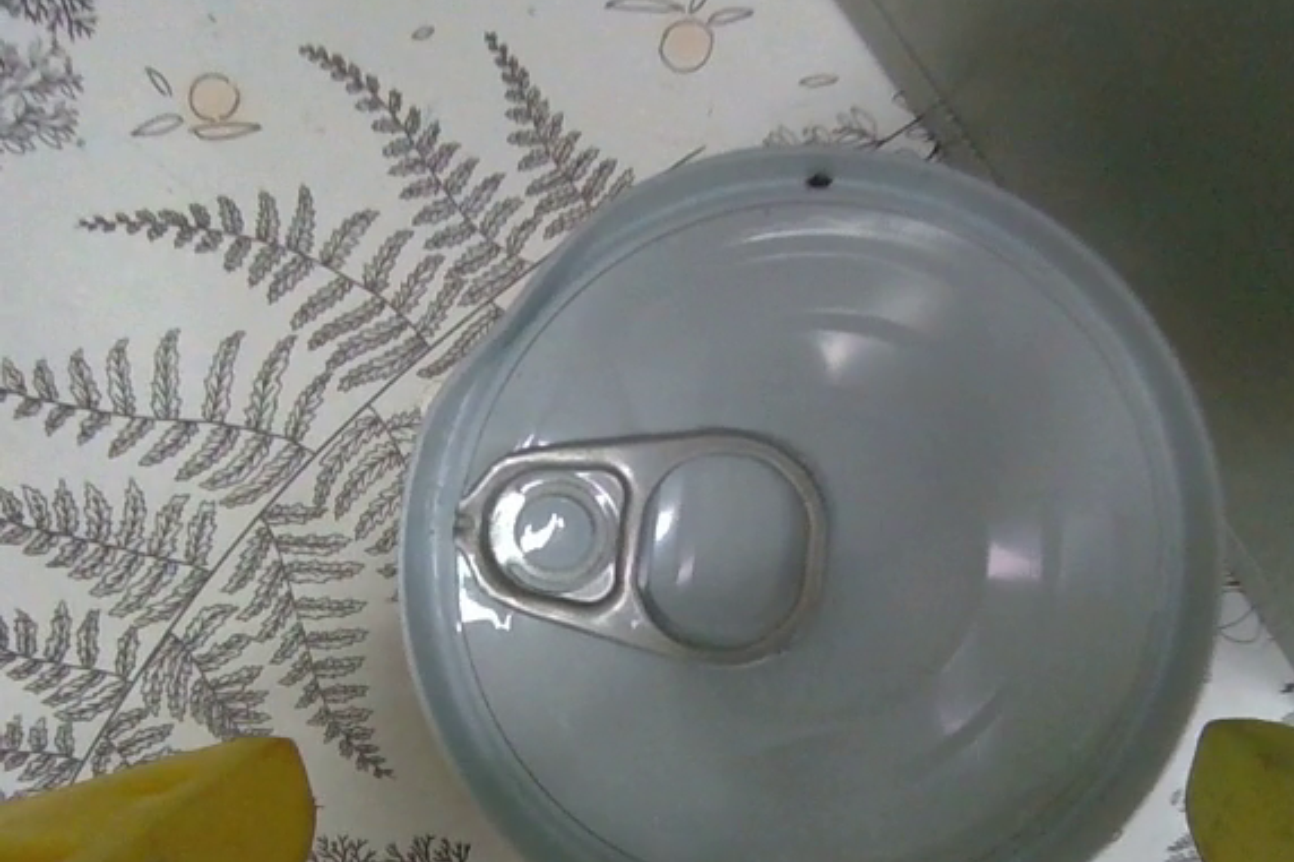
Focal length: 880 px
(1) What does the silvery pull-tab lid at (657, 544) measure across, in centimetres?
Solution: Approx. 1.8 cm.
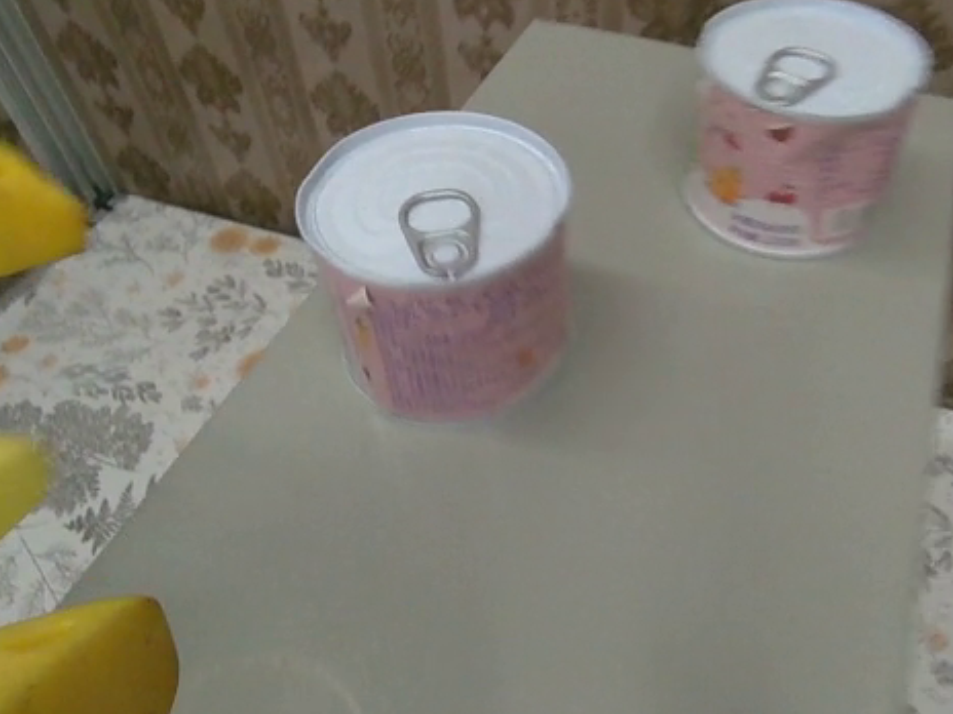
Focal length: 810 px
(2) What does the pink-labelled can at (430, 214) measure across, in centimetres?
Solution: Approx. 6.6 cm.
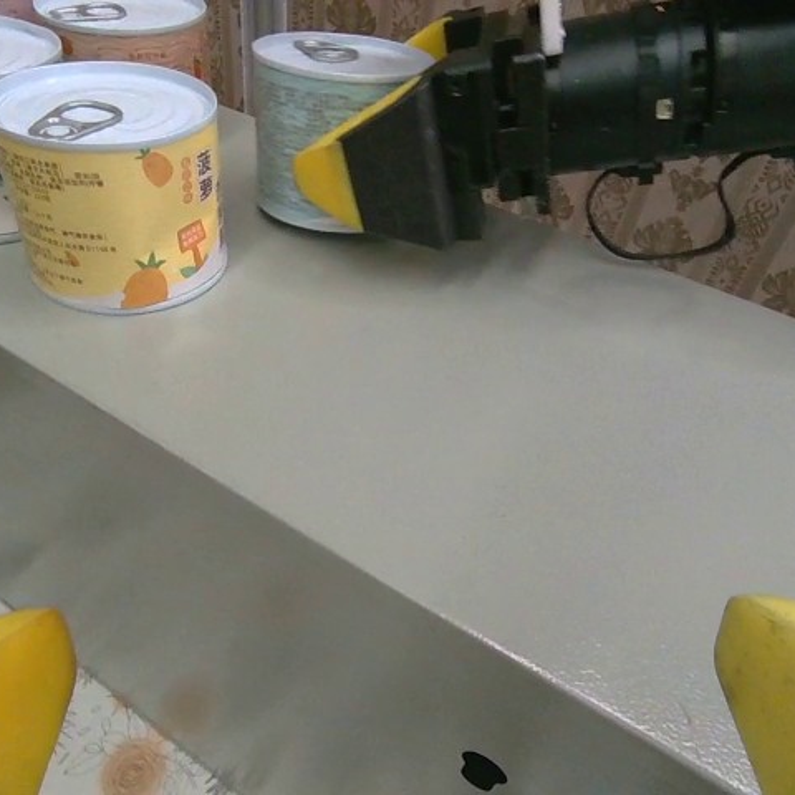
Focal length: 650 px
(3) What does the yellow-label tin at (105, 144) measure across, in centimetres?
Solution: Approx. 6.8 cm.
